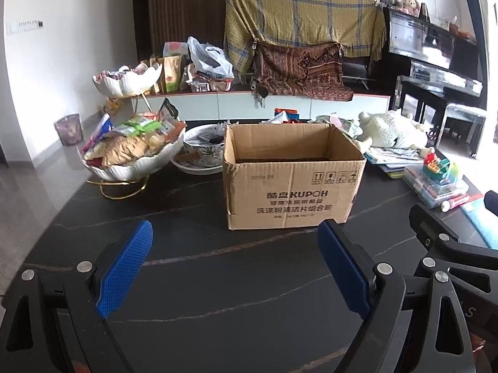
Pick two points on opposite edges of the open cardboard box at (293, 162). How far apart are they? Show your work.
Actual size ≈ 21.1 cm
Edge pixels: (292, 123), (296, 228)
Size in the image = sqrt((296 - 292)^2 + (228 - 123)^2) = 105 px
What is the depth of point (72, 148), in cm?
187.8
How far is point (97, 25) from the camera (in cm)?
227.0
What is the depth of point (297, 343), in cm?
22.0
